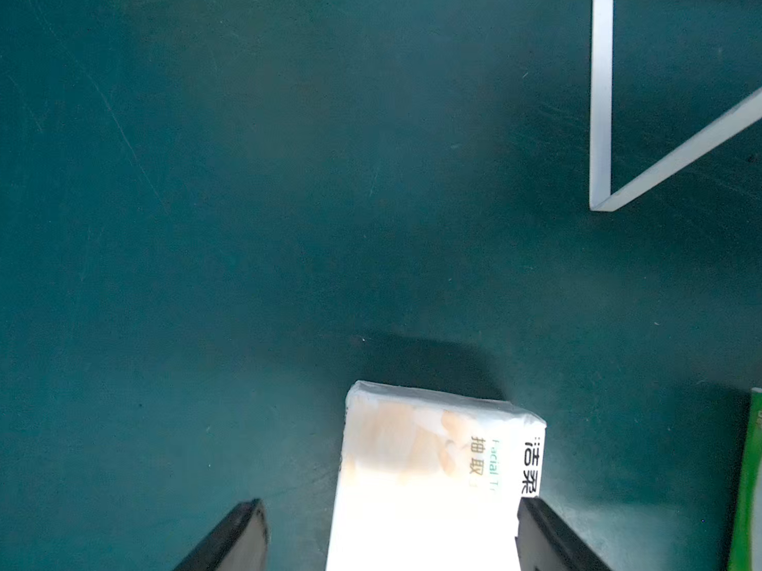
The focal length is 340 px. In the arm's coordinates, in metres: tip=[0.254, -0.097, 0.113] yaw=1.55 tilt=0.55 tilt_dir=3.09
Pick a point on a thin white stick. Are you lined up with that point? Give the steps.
Thin white stick: pixel (602, 21)
Spot straight below the gripper: (389, 441)
Error right in the image ≈ 0.130 m
Error up in the image ≈ 0.216 m
Image right, in the arm's axes = (cos(yaw), sin(yaw)) = (cos(1.55), sin(1.55)) = (0.021, 1.000)
Image up, in the arm's axes = (-sin(yaw), cos(yaw)) = (-1.000, 0.021)
Move = error right * image right + error up * image up = 0.130 * (0.021, 1.000) + 0.216 * (-1.000, 0.021) = (-0.213, 0.135) m
Goal = tip + move = (0.254, -0.097) + (-0.213, 0.135) = (0.041, 0.038) m
Distance to move = sqrt((-0.213)^2 + 0.135^2) = 0.252 m
Lined up (within 0.02 m)? 0.252 >= 0.02, so no
